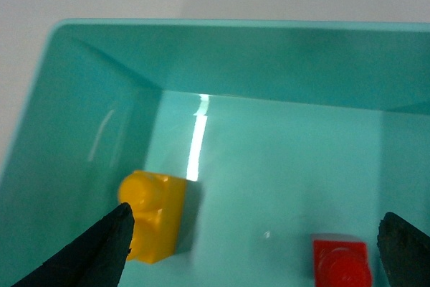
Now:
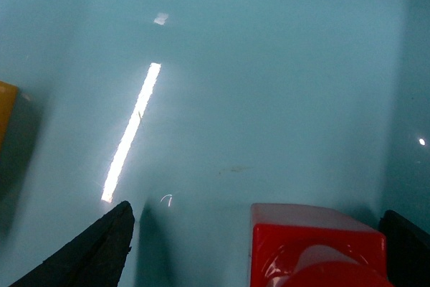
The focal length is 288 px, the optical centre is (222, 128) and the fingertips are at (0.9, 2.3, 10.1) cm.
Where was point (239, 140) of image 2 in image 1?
[300, 201]
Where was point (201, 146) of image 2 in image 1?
[282, 205]
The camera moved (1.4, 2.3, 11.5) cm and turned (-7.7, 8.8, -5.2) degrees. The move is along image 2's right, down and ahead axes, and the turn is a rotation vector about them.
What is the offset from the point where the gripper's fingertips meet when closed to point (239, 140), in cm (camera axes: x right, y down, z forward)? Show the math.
Same point in image 1: (300, 201)
Lens distortion: small
Corrected for the turn = (300, 201) rotated by (7.7, -8.8, 5.2) degrees = (248, 164)
Shift in y = 164 - 140 = 24 px
Pixels from centre = 164 - 128 = 36 px
Depth = (focal length × move down - pixels from centre × move ahead) / shift = (288 × 2.3 - 36 × 11.5) / 24 = (662.4 - 414) / 24 = 248.4 / 24 = 10.3 cm
Right of the camera = (x - centre x) × depth / focal length = (239 - 222) × 10.3 / 288 = 0.6 cm
Down from the camera = (y - centre y) × depth / focal length = (140 - 128) × 10.3 / 288 = 0.4 cm
From the fingertips = (right, down, depth) - fingertips = (0.6, 0.4, 10.3) - (0.9, 2.3, 10.1) = (-0.3, -1.9, 0.2) cm
Between the fingers? maybe
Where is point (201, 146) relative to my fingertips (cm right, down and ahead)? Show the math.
Same point in image 1: (282, 205)
Lens distortion: small
Corrected for the turn = (282, 205) rotated by (7.7, -8.8, 5.2) degrees = (231, 167)
Shift in x = 231 - 201 = 30 px
Pixels from centre = 231 - 222 = 9 px
Depth = (focal length × move right - pixels from centre × move ahead) / shift = (288 × 1.4 - 9 × 11.5) / 30 = (403.2 - 103.5) / 30 = 299.7 / 30 = 10.0 cm
Right of the camera = (x - centre x) × depth / focal length = (201 - 222) × 10.0 / 288 = -0.7 cm
Down from the camera = (y - centre y) × depth / focal length = (146 - 128) × 10.0 / 288 = 0.6 cm
From the fingertips = (right, down, depth) - fingertips = (-0.7, 0.6, 10.0) - (0.9, 2.3, 10.1) = (-1.6, -1.7, -0.1) cm
Between the fingers? maybe
